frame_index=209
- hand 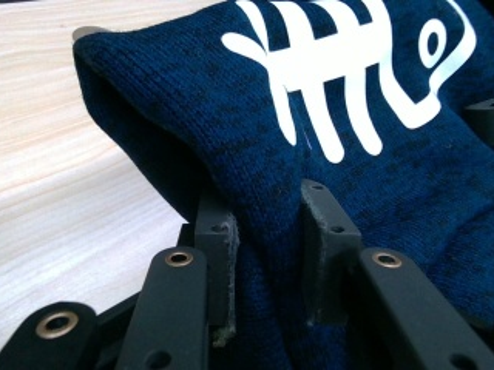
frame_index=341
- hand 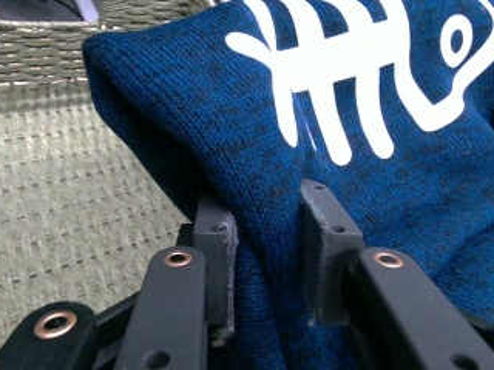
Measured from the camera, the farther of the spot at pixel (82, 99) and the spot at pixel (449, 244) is the spot at pixel (82, 99).
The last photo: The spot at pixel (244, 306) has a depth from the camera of 3 in.
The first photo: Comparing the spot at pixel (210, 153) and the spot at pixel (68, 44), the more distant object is the spot at pixel (68, 44).
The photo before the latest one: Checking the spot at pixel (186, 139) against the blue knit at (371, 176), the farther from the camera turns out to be the blue knit at (371, 176).
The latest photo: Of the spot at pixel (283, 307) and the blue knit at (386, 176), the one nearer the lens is the spot at pixel (283, 307).
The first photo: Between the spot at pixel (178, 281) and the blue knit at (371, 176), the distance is 4 in.
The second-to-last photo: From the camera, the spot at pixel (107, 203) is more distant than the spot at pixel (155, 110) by 7 in.
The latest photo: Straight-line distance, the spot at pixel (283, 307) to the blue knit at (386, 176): 3 in.
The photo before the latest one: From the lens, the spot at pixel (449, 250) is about 6 in away.
